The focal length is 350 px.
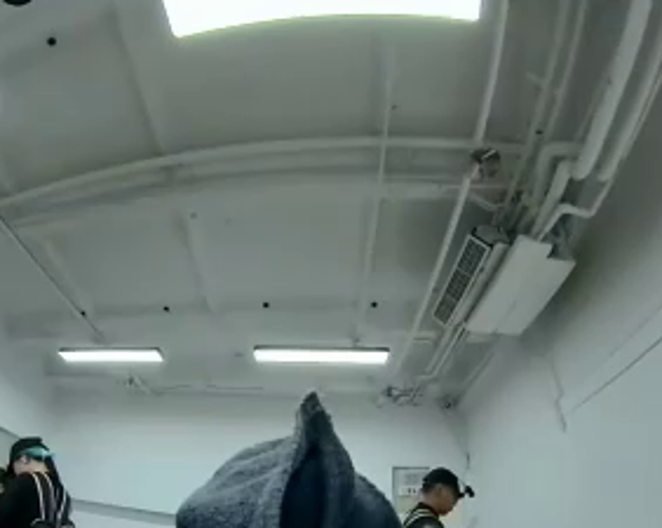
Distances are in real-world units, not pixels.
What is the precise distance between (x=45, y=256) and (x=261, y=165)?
2.315 meters

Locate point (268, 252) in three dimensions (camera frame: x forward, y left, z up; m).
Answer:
(3.159, 0.534, 0.114)

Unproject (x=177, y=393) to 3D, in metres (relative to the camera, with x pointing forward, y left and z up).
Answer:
(4.305, 2.085, -1.718)

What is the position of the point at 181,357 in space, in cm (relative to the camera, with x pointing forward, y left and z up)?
(401.9, 183.1, -111.2)

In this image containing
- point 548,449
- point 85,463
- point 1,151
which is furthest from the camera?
point 85,463

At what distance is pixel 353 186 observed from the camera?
2614 mm

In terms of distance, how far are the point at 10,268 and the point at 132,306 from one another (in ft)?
4.643

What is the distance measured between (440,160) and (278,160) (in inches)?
44.96

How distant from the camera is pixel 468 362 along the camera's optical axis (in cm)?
415.2

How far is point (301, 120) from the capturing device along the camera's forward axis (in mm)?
2464

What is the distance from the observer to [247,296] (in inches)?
137.98

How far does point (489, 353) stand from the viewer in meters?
3.819

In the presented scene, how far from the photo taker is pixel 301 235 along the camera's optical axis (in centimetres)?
305.7

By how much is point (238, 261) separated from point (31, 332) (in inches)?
113.54

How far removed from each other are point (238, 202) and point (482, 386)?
10.734 feet

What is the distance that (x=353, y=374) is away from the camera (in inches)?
170.94

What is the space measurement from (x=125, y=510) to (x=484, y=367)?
4700 millimetres

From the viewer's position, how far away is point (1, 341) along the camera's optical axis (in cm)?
312.0

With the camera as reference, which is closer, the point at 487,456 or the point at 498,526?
the point at 498,526

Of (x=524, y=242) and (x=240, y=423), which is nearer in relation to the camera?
(x=524, y=242)

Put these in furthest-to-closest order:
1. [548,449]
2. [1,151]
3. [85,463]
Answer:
[85,463], [548,449], [1,151]

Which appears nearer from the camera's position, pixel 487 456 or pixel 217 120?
pixel 217 120

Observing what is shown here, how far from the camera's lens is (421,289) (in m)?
3.587
